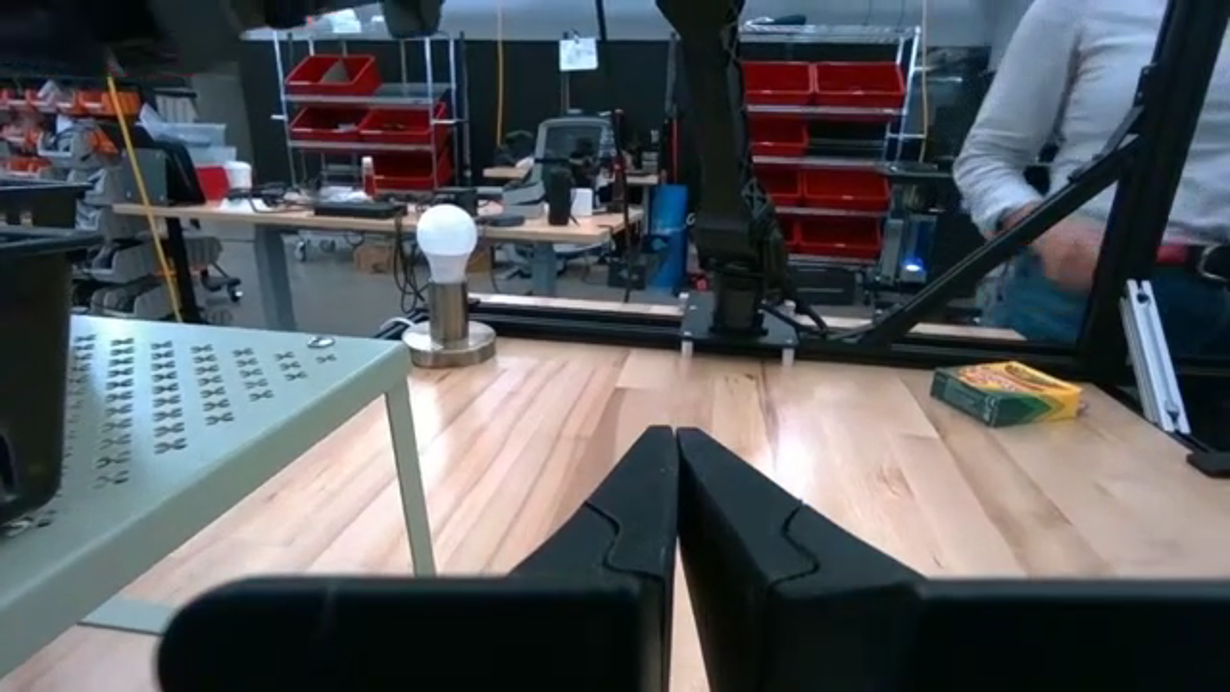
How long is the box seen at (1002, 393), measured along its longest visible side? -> roughly 11.4 cm
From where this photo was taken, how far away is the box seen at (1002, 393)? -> roughly 52.7 cm
